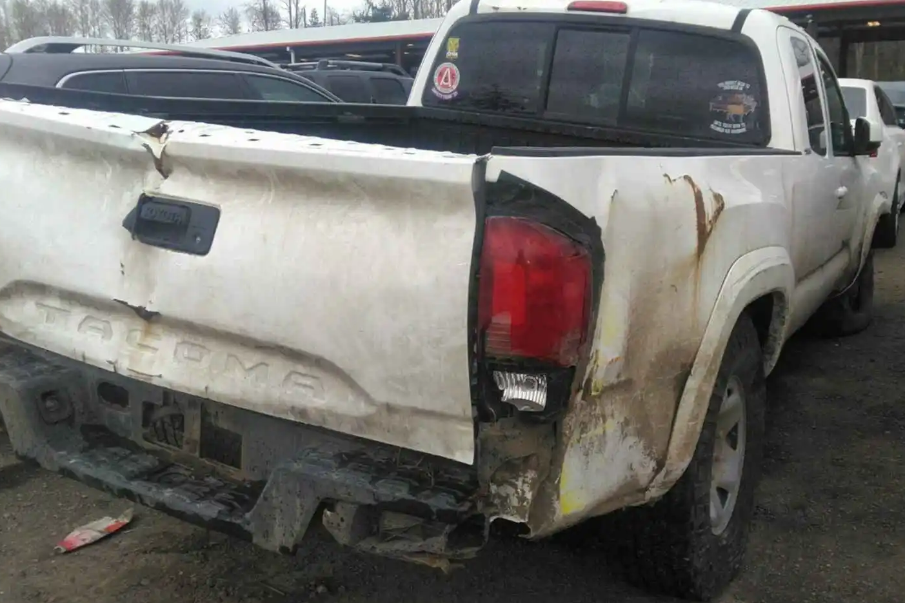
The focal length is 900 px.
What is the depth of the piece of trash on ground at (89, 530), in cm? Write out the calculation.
Edges: (53, 549), (134, 516)
Physical size ≈ 32.8 cm
Size in the image = √((134 − 53)² + (549 − 516)²) = 87 px
Depth = focal length × physical size ÷ size in the image = 900 × 32.8 ÷ 87 = 339.3 cm
